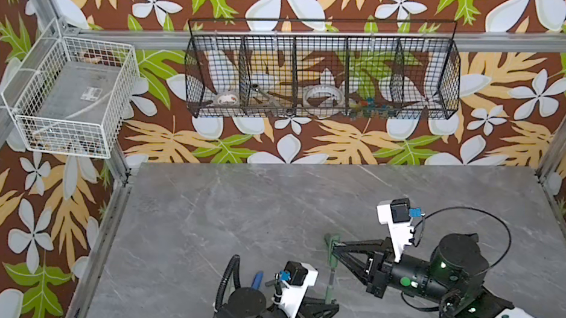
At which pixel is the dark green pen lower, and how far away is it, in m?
(326, 300), 0.774 m
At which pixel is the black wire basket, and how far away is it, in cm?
(265, 69), 101.4 cm
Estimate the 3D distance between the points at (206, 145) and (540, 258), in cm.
89.7
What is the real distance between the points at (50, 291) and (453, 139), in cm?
103.6
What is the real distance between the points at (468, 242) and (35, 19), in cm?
93.3
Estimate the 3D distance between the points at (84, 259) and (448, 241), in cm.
89.5
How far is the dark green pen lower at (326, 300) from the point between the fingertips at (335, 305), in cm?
3.2
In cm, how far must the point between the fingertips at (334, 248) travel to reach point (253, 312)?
17.5
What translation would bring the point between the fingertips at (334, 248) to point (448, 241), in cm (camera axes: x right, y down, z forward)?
15.4, -1.9, -10.9
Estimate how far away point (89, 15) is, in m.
0.931
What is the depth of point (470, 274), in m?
0.584
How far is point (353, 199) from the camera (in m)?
1.173
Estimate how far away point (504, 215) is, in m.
1.148
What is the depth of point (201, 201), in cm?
116.7
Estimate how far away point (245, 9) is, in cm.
91.8
